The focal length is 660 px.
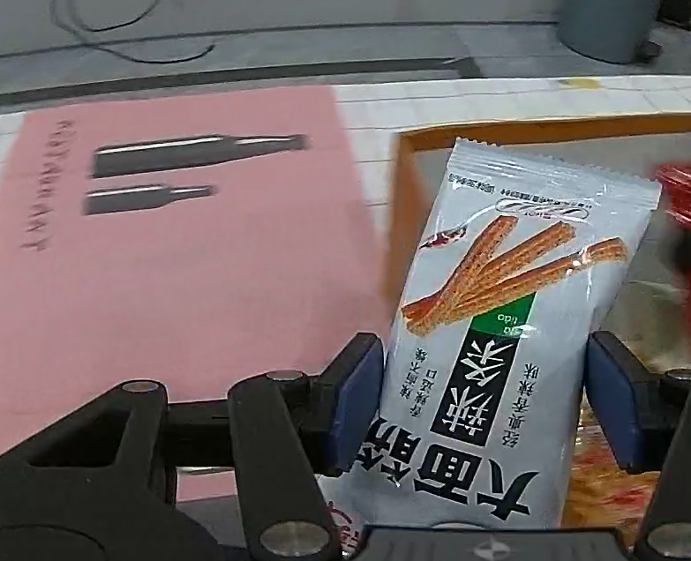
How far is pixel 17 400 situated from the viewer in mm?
373

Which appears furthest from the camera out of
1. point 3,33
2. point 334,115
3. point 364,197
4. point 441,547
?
point 3,33

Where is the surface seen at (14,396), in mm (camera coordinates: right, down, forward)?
(-210, 77, 374)

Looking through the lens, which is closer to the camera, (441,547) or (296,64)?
(441,547)

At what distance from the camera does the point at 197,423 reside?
0.322ft

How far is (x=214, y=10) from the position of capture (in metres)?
1.477

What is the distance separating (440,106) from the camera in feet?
2.001

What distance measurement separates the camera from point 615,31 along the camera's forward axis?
145.8 cm

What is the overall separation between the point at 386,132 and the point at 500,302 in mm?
458

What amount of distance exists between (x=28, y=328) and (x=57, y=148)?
0.195 m

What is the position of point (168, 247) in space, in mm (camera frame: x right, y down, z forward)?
(-128, -21, 462)

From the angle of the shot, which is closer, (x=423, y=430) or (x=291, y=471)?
(x=291, y=471)

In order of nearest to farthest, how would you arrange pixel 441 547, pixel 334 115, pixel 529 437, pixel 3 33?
pixel 441 547, pixel 529 437, pixel 334 115, pixel 3 33

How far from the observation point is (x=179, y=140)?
1.802 feet

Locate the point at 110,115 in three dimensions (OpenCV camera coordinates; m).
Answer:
(-0.221, -0.142, 0.569)

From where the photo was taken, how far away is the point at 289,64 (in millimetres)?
1453

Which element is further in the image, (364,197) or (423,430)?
(364,197)

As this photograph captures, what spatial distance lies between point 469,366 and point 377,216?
37.1 centimetres

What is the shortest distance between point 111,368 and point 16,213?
176mm

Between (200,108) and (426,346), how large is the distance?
49.7 cm

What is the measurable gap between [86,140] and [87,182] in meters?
0.058

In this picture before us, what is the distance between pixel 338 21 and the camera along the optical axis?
61.23 inches

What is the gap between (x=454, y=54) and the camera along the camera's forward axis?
1526mm
